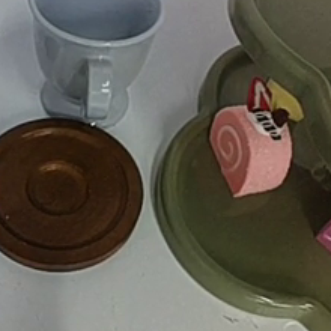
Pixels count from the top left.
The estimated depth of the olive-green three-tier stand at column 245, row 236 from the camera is 13.1 in.
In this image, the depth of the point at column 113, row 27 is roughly 13.6 in.
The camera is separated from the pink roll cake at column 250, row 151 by 12.8 in.
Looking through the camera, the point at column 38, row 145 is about 13.2 in away.
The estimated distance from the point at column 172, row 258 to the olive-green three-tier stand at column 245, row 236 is 2.0 in.
